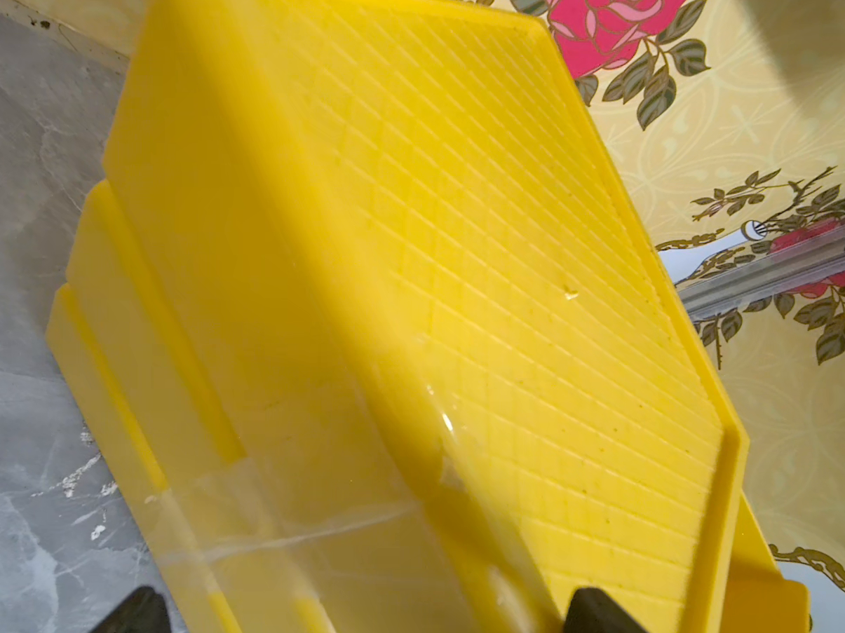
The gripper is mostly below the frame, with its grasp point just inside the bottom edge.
To center the yellow plastic drawer at pixel <371, 333> on the tool axis, the gripper moves 0 inches to the right and 2 inches up.
